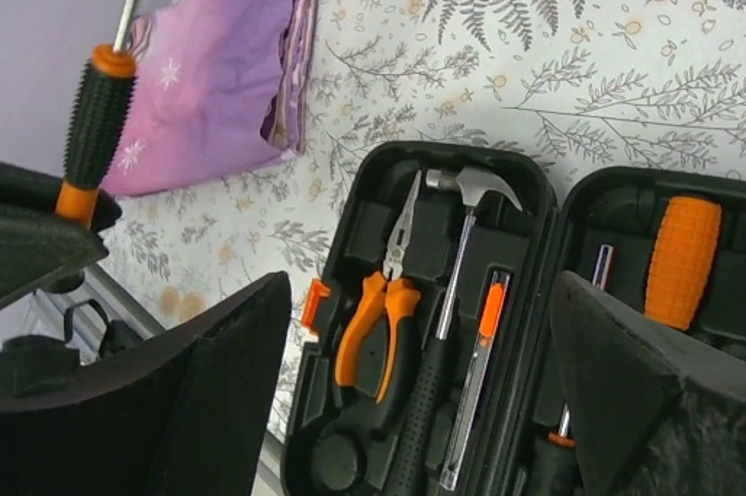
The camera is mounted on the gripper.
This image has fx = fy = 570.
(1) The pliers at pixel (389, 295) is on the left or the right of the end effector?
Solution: left
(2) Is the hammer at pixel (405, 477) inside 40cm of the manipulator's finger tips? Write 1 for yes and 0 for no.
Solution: 1
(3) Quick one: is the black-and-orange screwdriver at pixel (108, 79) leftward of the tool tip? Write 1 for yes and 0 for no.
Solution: 1
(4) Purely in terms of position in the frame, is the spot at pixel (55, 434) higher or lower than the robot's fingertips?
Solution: lower
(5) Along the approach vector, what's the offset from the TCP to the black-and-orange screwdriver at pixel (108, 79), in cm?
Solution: 3.6cm
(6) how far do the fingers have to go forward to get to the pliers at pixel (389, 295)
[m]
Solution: 0.111m
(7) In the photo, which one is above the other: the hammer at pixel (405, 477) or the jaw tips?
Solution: the jaw tips
